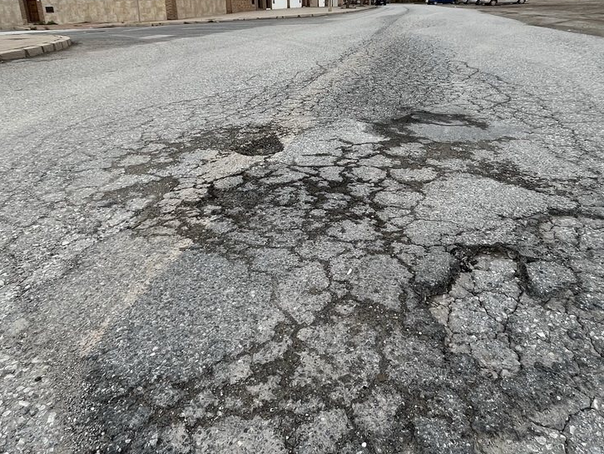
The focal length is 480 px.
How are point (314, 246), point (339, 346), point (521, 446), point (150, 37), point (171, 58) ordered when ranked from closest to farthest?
1. point (521, 446)
2. point (339, 346)
3. point (314, 246)
4. point (171, 58)
5. point (150, 37)

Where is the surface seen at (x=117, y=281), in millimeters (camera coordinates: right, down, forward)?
(-785, 220, 2113)

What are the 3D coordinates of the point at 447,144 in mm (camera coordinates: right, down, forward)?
(1123, -650, 3624)

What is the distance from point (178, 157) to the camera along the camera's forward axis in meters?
3.53

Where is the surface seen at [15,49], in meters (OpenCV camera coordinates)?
(-5.96, -3.72, 9.68)

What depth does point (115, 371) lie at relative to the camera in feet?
5.44

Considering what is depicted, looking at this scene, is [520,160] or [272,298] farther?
[520,160]

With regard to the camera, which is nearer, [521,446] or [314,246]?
[521,446]

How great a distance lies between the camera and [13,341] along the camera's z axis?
5.91 feet

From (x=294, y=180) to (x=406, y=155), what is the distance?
2.97ft

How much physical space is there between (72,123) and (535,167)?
4.03 m

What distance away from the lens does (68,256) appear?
91.1 inches

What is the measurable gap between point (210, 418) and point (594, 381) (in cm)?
117

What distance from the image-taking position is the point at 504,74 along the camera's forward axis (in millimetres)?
6097

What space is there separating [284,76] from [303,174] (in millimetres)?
3748

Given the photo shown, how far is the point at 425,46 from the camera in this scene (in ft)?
30.5

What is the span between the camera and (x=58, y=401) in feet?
5.10

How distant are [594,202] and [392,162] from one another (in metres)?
1.24

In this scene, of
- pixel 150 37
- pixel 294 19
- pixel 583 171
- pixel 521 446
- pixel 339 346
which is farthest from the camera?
pixel 294 19

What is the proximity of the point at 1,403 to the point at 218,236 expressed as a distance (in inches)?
44.1

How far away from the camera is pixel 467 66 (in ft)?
22.3

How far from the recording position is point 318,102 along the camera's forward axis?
4.98m

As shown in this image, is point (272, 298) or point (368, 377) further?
point (272, 298)
